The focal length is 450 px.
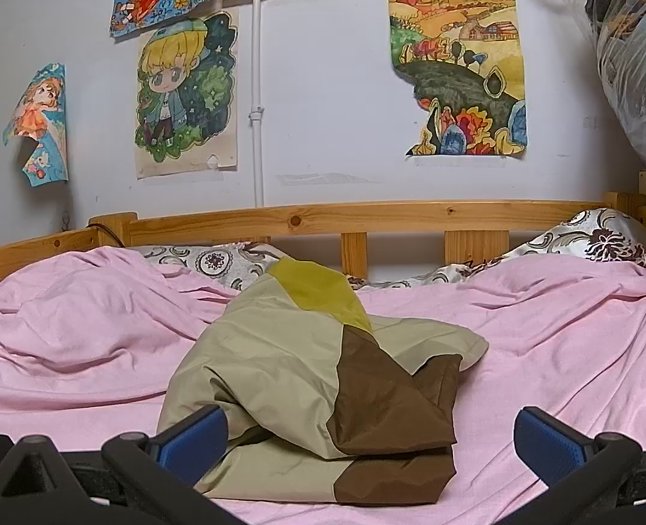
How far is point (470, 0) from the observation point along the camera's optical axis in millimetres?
754

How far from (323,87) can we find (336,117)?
6.8 centimetres

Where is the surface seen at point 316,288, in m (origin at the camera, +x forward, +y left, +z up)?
(0.557, 0.009, -0.032)

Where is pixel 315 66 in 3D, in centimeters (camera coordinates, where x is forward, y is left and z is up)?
(84.8, 2.3, 39.4)

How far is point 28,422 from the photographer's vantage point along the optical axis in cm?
36.7

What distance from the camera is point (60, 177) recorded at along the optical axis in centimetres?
89.3

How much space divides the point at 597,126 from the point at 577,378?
0.585m

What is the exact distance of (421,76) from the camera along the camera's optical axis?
31.71 inches

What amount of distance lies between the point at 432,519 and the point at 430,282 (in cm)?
49.0

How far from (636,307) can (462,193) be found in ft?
1.433

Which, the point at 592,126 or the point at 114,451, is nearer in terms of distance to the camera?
the point at 114,451

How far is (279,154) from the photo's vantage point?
89.3 centimetres

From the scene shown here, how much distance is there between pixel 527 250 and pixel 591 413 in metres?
0.375

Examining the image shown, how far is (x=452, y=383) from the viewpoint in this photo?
1.154 feet

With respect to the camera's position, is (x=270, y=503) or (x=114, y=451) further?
(x=270, y=503)

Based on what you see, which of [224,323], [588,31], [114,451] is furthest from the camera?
[588,31]

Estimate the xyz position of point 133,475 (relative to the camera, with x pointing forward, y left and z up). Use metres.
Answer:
(0.069, 0.035, -0.037)

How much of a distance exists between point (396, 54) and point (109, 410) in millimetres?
772

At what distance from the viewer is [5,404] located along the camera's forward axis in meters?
0.374

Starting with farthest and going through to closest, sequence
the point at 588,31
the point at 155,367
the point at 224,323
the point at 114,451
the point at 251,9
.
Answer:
1. the point at 251,9
2. the point at 588,31
3. the point at 155,367
4. the point at 224,323
5. the point at 114,451

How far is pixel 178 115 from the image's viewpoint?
92.1cm

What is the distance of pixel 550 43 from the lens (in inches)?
28.82

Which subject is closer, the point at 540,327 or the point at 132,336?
the point at 540,327
